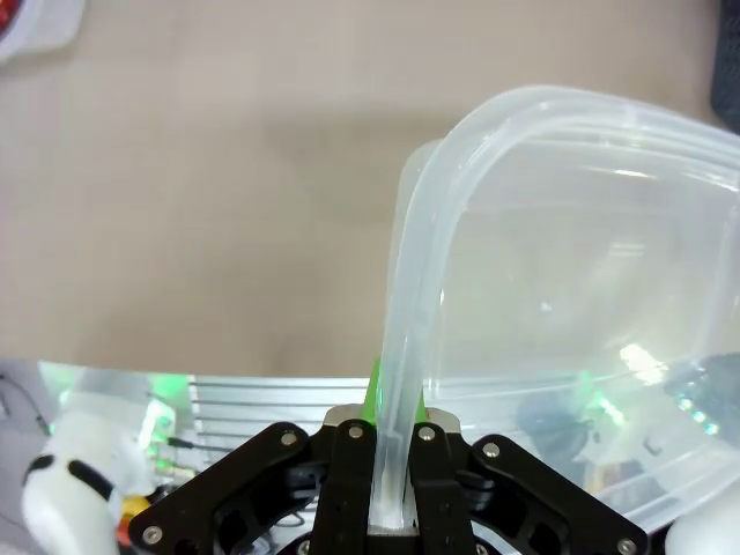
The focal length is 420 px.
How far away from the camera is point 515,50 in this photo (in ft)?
0.951

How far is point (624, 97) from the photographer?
31.6 cm

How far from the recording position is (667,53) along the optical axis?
0.993ft

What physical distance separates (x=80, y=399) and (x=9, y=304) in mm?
176

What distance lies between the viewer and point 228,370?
14.10 inches

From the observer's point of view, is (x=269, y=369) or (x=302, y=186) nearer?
(x=302, y=186)

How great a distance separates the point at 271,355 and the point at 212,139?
189mm

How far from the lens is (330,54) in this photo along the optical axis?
27.4 cm

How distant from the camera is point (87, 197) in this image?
28.0 cm

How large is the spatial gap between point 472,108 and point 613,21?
0.587 feet

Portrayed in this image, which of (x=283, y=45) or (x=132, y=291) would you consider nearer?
(x=283, y=45)

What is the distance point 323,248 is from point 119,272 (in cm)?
17.4

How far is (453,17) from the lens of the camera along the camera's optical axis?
27.4 centimetres

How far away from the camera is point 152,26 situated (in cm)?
24.1

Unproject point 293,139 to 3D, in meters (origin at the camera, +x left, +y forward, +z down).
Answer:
(0.057, 0.294, -0.107)

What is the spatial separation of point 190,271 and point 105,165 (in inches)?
4.39

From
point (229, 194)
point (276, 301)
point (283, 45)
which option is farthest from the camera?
point (276, 301)

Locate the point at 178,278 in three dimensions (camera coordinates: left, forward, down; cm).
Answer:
(15.6, 31.9, -0.5)

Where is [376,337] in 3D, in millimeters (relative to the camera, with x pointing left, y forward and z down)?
(-6, 368, 47)

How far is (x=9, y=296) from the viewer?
0.293m

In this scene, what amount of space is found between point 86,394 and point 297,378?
0.983 ft

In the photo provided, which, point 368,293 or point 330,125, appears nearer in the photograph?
point 330,125

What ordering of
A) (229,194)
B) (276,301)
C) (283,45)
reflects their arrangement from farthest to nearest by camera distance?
(276,301)
(229,194)
(283,45)
